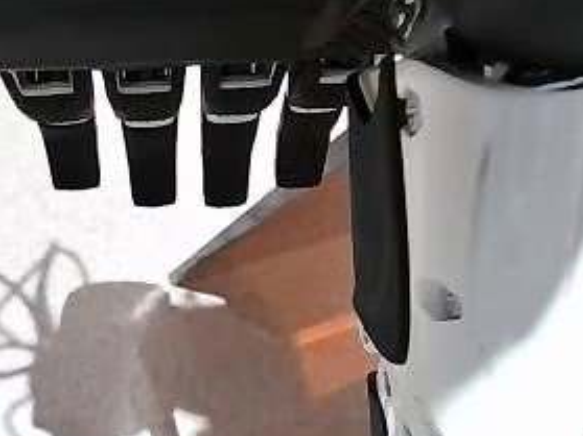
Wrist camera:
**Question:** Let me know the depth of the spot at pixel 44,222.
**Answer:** 51.3 centimeters

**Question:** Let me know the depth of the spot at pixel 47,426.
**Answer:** 45.2 centimeters

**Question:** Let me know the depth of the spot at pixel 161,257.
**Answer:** 53.2 centimeters

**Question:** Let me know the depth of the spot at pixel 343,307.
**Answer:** 56.5 centimeters

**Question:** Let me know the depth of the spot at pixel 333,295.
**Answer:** 56.6 centimeters

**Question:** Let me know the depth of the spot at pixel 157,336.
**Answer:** 50.4 centimeters

